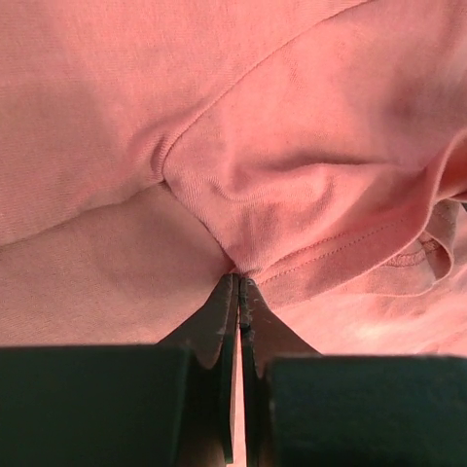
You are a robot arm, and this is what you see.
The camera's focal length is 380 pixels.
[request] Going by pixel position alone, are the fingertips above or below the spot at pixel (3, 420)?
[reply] Above
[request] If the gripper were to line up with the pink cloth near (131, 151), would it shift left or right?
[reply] Left
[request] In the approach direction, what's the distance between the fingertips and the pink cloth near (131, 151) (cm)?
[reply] 0.9 cm
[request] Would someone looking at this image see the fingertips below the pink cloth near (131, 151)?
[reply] Yes
